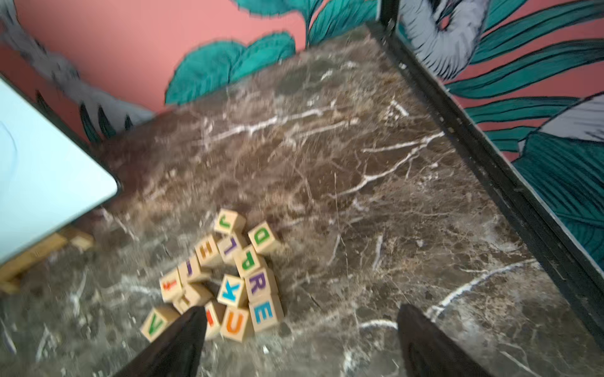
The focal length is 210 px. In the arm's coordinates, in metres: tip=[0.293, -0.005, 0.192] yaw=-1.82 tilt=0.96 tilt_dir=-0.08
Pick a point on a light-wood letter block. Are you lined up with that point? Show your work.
Light-wood letter block: at (237, 327)
Where the gripper would land if lowered straight down: (337, 312)
Gap right in the image ≈ -0.114 m
Gap up in the image ≈ -0.016 m
Image right, in the arm's axes = (cos(yaw), sin(yaw)) = (cos(-1.82), sin(-1.82)) = (-0.247, -0.969)
Image up, in the arm's axes = (-sin(yaw), cos(yaw)) = (0.969, -0.247)
Move = gap right × image right + gap up × image up = -0.114 × (-0.247, -0.969) + (-0.016) × (0.969, -0.247) = (0.013, 0.114) m
New position = tip + move = (0.293, -0.005) + (0.013, 0.114) = (0.306, 0.109) m
Distance to move = √(0.013² + 0.114²) = 0.115 m
Lined up (within 0.02 m)? 0.115 ≥ 0.02, so no
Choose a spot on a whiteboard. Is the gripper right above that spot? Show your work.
Whiteboard: at (55, 183)
Where the gripper would land if lowered straight down: (337, 312)
Gap right in the image ≈ -0.398 m
Gap up in the image ≈ 0.156 m
Image right, in the arm's axes = (cos(yaw), sin(yaw)) = (cos(-1.82), sin(-1.82)) = (-0.247, -0.969)
Image up, in the arm's axes = (-sin(yaw), cos(yaw)) = (0.969, -0.247)
Move = gap right × image right + gap up × image up = -0.398 × (-0.247, -0.969) + 0.156 × (0.969, -0.247) = (0.249, 0.347) m
New position = tip + move = (0.293, -0.005) + (0.249, 0.347) = (0.542, 0.342) m
Distance to move = √(0.249² + 0.347²) = 0.427 m
Lined up (within 0.02 m)? 0.427 ≥ 0.02, so no
